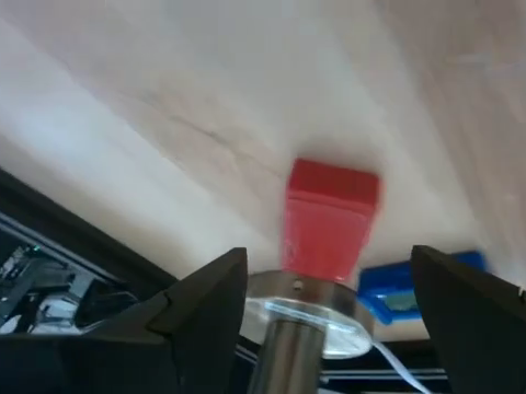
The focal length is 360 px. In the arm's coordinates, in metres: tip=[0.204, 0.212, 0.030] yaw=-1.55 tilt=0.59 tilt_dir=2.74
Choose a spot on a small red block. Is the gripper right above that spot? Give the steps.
Small red block: pixel (329, 223)
Going straight down, the gripper lands at: (357, 169)
Error right in the image ≈ -0.006 m
Error up in the image ≈ -0.021 m
Image right, in the arm's axes = (cos(yaw), sin(yaw)) = (cos(-1.55), sin(-1.55)) = (0.021, -1.000)
Image up, in the arm's axes = (-sin(yaw), cos(yaw)) = (1.000, 0.021)
Move = error right × image right + error up × image up = -0.006 × (0.021, -1.000) + (-0.021) × (1.000, 0.021) = (-0.021, 0.006) m
Target = tip + move = (0.204, 0.212) + (-0.021, 0.006) = (0.183, 0.218) m
Length of the move = √((-0.021)² + 0.006²) = 0.022 m
Lined up (within 0.02 m)? 0.022 ≥ 0.02, so no
